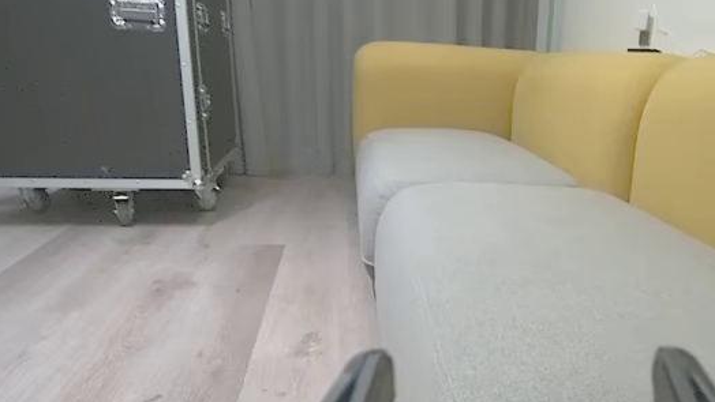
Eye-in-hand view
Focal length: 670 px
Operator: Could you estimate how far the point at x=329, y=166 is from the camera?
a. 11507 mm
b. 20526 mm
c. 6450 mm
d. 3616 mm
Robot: d. 3616 mm
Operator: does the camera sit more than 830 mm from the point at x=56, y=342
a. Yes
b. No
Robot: a. Yes
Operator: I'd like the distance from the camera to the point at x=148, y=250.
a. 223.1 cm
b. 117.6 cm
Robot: a. 223.1 cm
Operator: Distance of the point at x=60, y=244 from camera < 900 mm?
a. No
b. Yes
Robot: a. No
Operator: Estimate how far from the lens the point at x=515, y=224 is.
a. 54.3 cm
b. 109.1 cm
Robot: b. 109.1 cm
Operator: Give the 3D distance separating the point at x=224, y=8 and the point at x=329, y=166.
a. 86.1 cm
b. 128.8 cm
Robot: a. 86.1 cm
